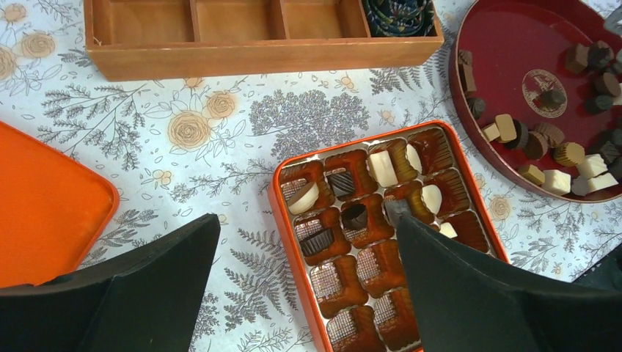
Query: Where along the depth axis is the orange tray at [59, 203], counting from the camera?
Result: 10.5 inches.
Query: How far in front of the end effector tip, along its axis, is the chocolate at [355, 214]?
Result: 3.3 inches.
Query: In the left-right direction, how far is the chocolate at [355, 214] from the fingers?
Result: 1.7 inches right.
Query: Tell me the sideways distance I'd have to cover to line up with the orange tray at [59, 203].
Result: 8.4 inches left.
